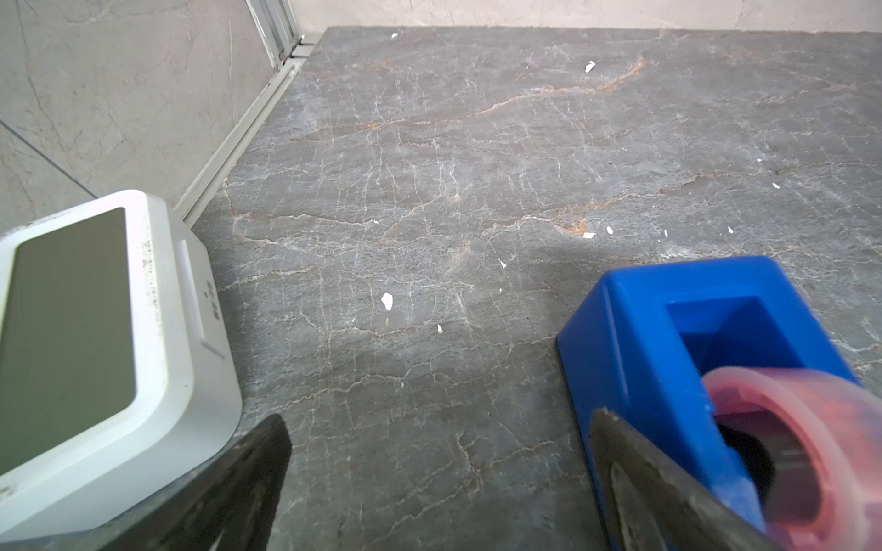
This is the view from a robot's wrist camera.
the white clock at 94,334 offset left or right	142mm left
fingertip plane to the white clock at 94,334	39mm
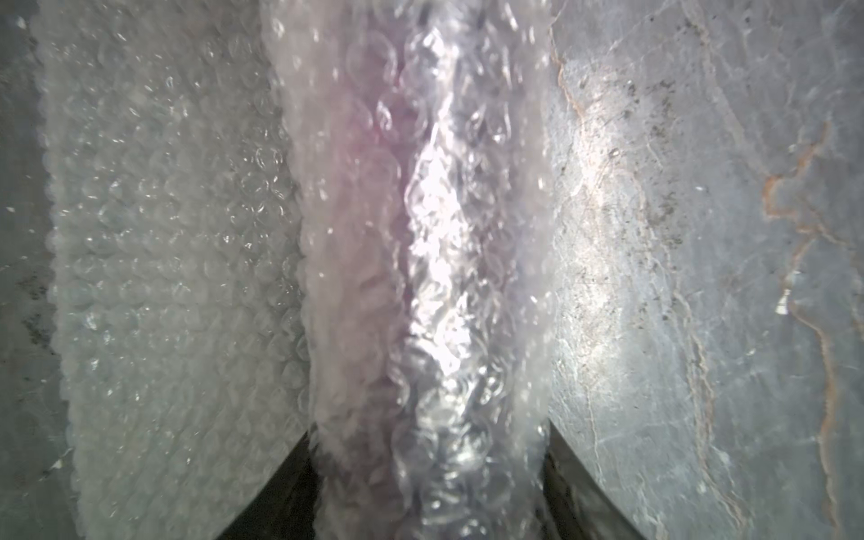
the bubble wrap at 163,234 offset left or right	106mm left
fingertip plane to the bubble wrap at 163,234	49mm
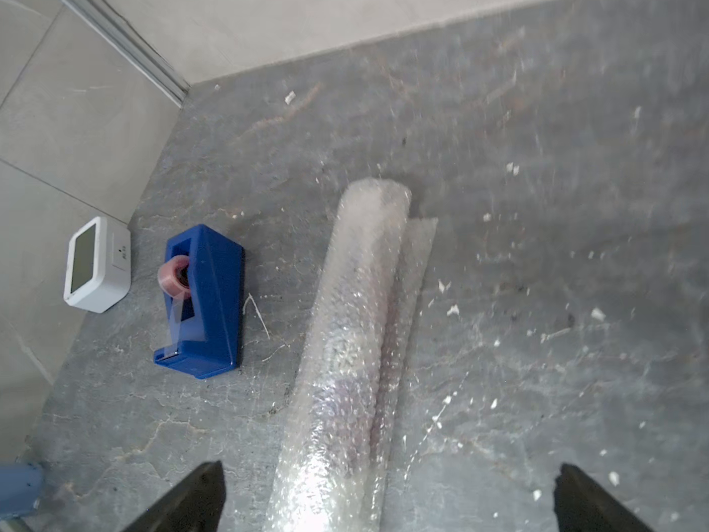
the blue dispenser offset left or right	209mm left
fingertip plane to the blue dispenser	257mm
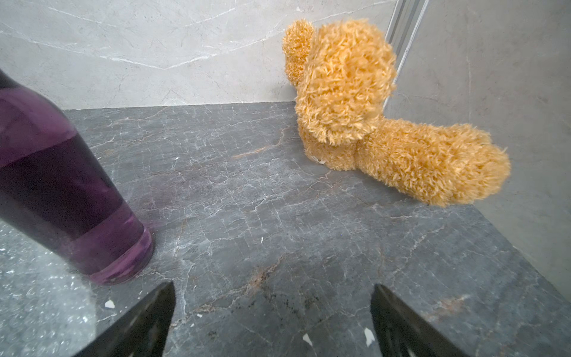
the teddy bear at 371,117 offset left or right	64mm right
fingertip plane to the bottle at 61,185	35mm
